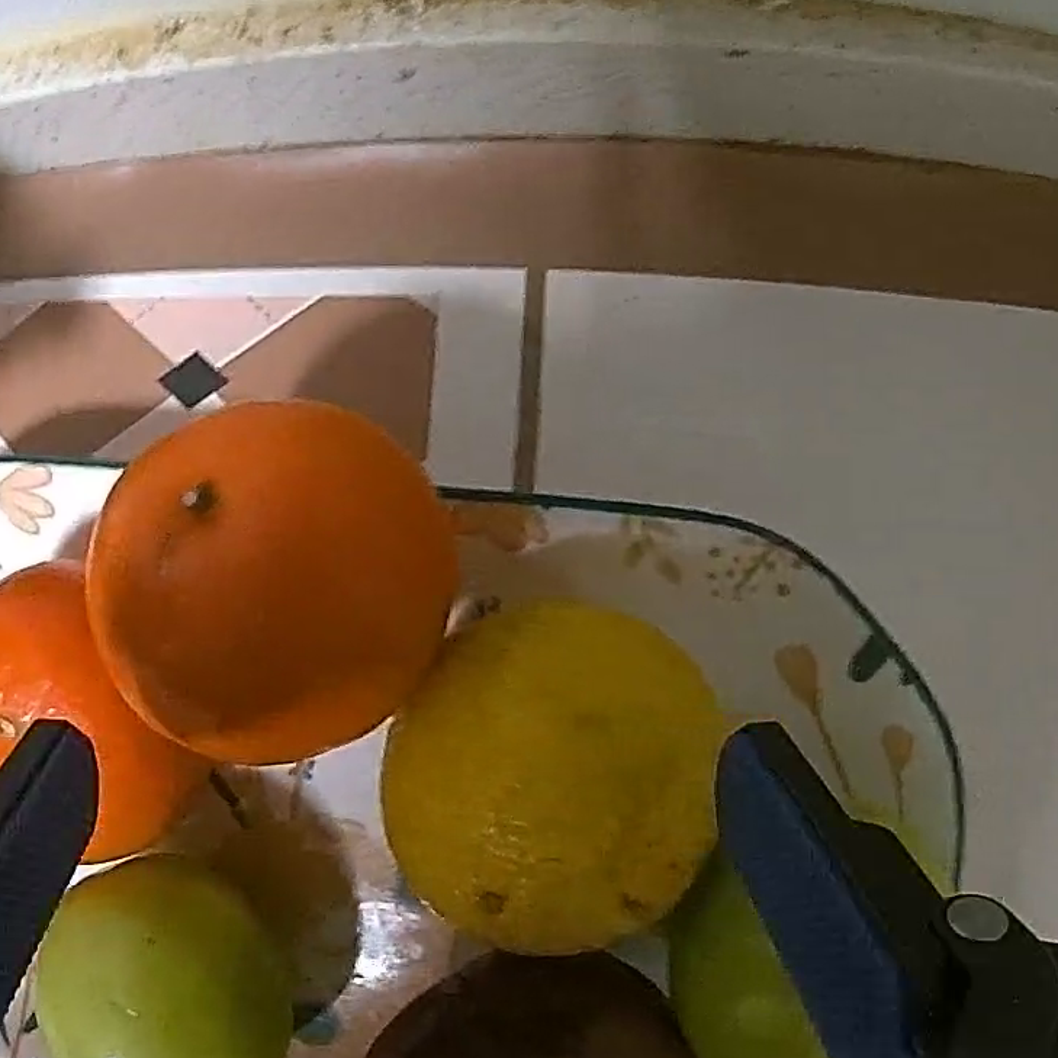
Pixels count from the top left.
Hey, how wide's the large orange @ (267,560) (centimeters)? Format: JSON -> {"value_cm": 6.0}
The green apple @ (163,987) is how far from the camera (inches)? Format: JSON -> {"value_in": 5.9}
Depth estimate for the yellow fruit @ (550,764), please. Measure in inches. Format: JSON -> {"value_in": 5.1}
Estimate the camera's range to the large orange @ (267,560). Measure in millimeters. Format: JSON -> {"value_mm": 131}
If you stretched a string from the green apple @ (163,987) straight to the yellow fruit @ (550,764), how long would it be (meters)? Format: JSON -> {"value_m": 0.090}
